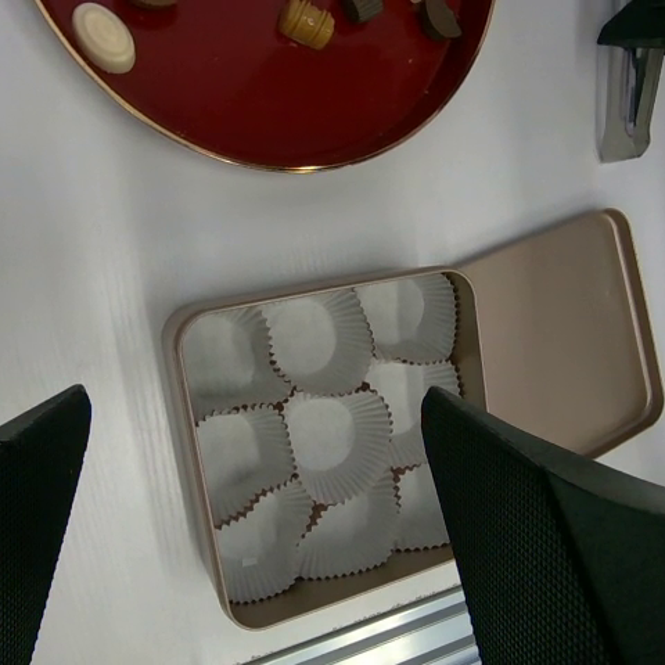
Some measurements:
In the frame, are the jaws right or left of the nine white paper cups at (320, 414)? left
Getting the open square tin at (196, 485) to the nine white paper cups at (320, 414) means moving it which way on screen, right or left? right
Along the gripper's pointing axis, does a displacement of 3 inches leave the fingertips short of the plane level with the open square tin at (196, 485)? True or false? false
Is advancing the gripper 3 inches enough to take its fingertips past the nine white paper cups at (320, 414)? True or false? false
